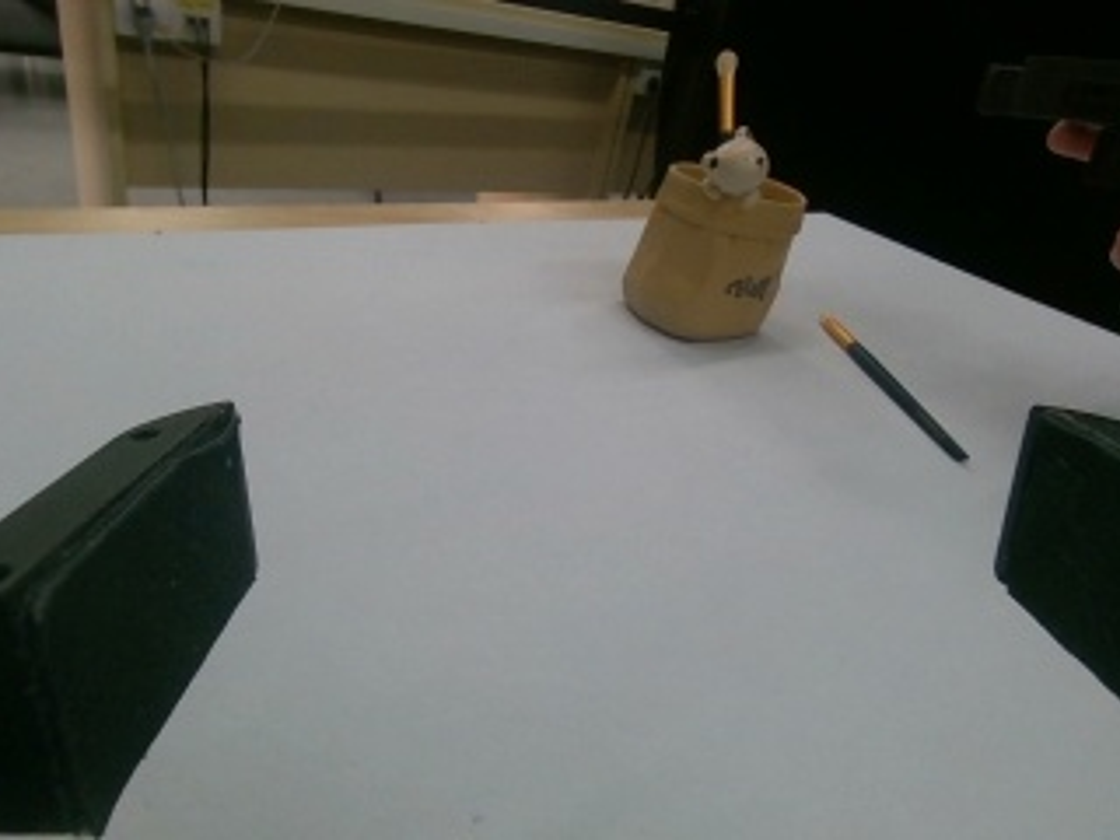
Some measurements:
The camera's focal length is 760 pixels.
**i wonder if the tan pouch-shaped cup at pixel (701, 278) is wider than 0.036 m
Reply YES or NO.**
YES

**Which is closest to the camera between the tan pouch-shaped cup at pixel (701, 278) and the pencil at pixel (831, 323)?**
tan pouch-shaped cup

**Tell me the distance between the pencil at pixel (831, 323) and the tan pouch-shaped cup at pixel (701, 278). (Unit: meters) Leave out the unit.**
0.115

